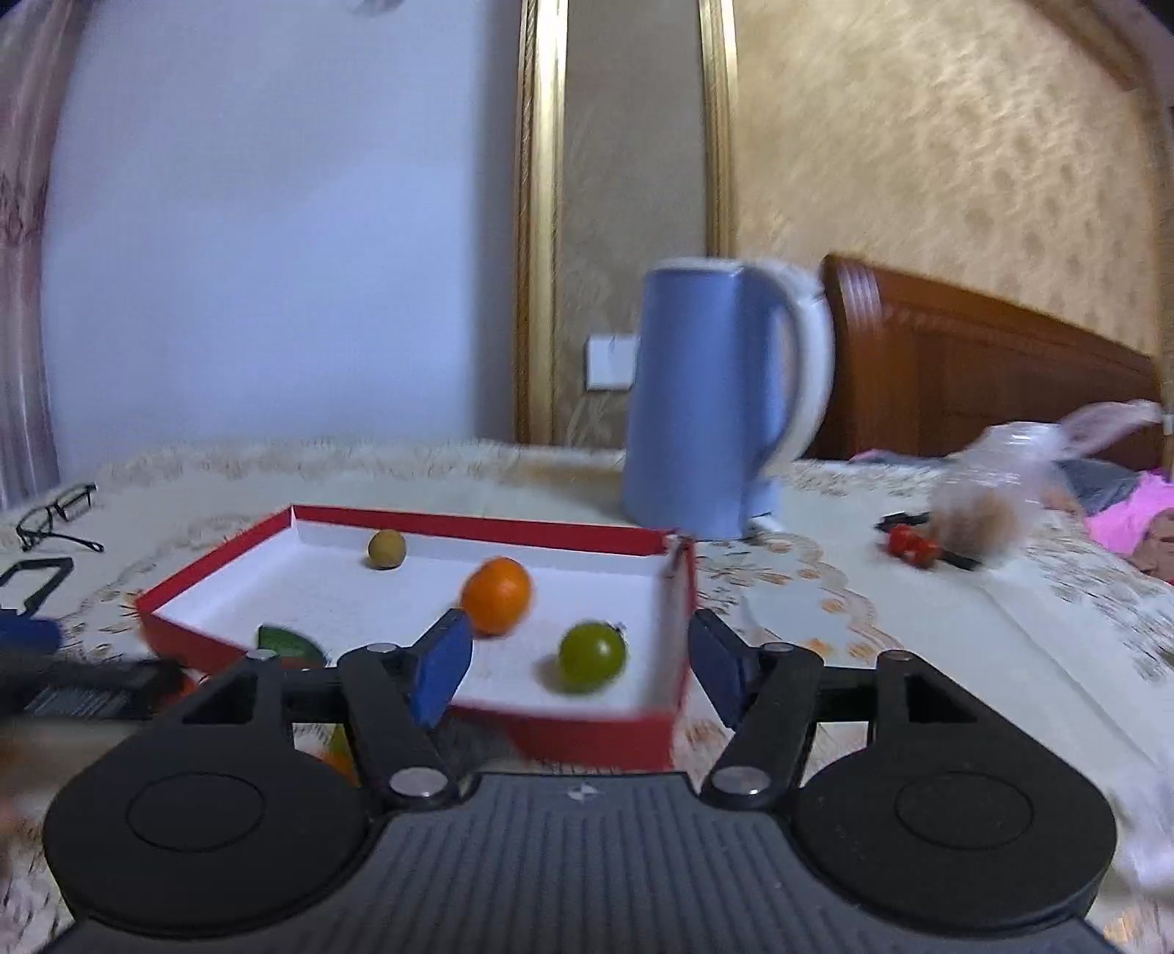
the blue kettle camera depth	0.418 metres
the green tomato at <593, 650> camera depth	0.255 metres
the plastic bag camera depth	0.355 metres
